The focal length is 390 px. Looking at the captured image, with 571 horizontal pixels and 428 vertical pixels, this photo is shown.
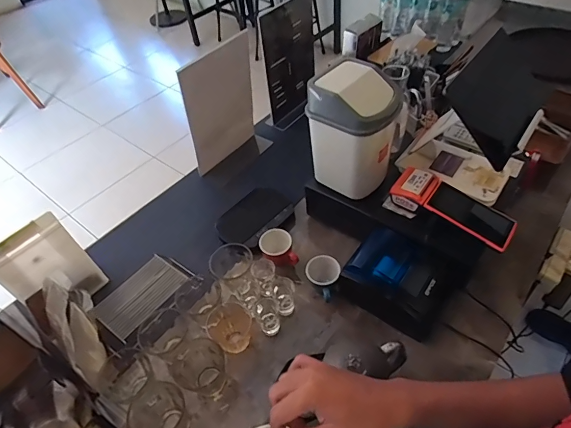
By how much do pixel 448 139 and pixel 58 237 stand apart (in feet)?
2.592

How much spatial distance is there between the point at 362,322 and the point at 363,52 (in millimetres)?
813

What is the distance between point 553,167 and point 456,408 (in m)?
0.696

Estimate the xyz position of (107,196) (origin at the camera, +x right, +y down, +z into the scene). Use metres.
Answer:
(-1.058, -0.105, 2.358)

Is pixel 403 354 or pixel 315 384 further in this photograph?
pixel 403 354

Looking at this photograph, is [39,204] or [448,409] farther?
[39,204]

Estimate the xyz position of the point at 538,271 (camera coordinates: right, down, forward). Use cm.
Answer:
(50.4, 11.4, 74.5)

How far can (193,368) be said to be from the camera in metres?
0.657

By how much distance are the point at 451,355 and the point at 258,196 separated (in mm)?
491

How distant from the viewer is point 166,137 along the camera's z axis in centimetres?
266.6

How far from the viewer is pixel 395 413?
1.227 ft

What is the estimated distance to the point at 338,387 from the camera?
38.5 cm

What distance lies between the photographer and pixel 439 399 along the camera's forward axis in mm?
383

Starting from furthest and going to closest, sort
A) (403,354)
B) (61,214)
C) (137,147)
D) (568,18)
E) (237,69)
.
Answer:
1. (137,147)
2. (61,214)
3. (568,18)
4. (237,69)
5. (403,354)

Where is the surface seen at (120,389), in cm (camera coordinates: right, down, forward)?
(-27.2, 29.1, 65.5)

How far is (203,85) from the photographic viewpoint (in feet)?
2.729

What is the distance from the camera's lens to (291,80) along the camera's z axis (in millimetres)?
1048

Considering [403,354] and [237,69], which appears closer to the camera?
[403,354]

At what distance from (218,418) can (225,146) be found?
60.6 centimetres

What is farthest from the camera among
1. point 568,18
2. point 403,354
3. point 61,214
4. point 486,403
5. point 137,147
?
point 137,147

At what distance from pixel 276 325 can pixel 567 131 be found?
86.7 cm

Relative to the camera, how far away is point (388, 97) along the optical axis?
0.680 meters

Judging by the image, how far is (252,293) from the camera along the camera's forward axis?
0.716 meters
